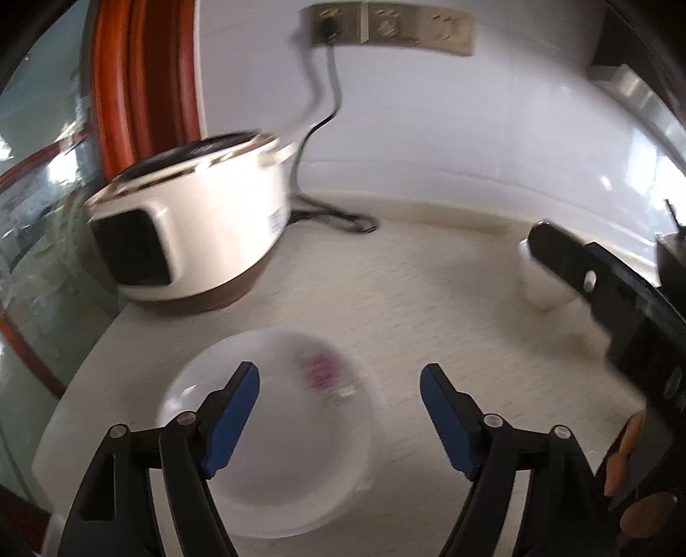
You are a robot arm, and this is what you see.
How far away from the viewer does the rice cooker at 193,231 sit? ~7.8 inches.
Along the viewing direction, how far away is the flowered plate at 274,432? ~6.6 inches.
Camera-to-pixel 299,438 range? ~6.4 inches.
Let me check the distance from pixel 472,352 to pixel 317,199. ~13.7 inches.
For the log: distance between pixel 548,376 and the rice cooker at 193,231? ~14.1 inches.
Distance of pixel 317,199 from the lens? ~17.2 inches.
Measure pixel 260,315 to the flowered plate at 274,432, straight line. ~5.0 inches.
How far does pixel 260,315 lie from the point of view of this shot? ~10.3 inches.
